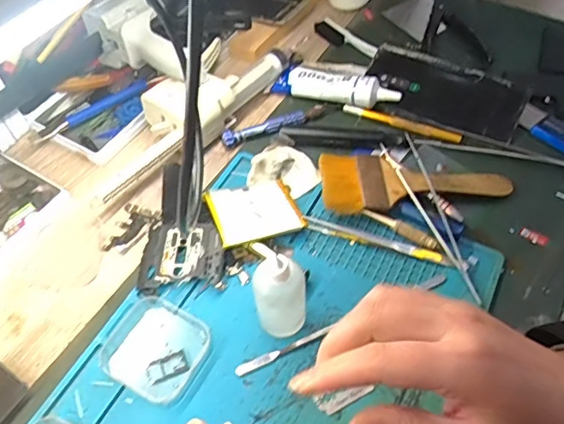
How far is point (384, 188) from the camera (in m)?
0.432
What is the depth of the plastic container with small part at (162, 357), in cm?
37.3
